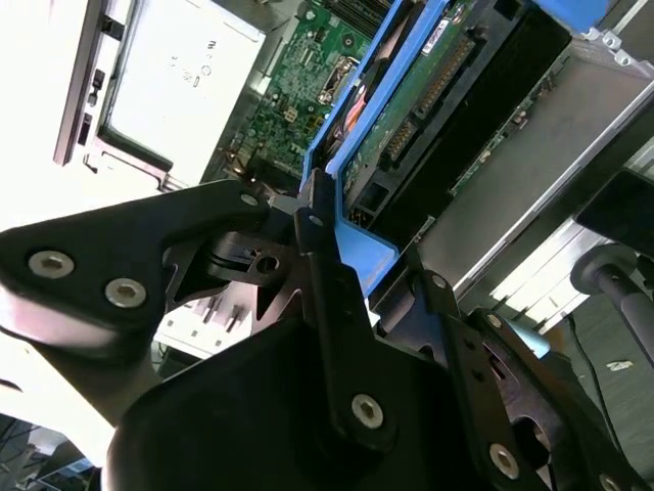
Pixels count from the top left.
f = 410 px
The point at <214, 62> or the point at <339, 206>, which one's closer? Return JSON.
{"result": "point at <339, 206>"}

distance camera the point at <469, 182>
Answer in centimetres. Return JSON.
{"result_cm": 46.4}

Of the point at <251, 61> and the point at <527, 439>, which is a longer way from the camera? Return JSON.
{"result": "point at <251, 61>"}

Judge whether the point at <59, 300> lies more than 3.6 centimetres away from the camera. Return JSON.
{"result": true}

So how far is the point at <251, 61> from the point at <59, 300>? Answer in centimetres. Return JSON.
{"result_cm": 24.6}

